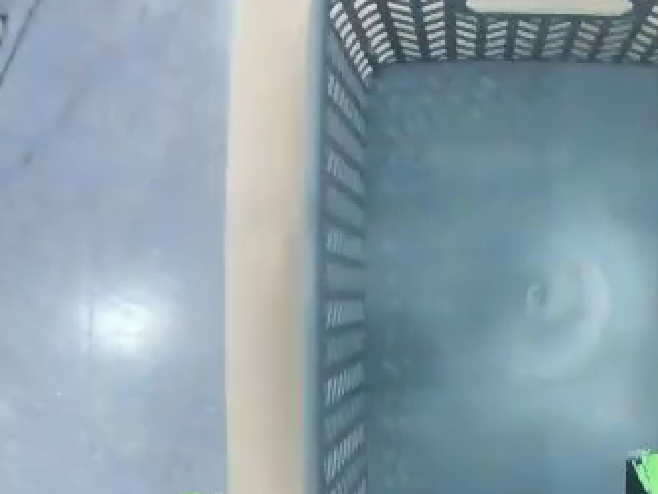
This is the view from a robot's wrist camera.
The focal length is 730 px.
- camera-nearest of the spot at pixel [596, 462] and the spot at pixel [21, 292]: The spot at pixel [596, 462].
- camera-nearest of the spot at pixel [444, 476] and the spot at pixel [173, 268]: The spot at pixel [444, 476].
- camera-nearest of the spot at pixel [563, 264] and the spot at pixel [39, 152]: The spot at pixel [563, 264].
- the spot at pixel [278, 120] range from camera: 45.0 cm.
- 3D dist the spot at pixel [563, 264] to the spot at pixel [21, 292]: 130.7 cm.
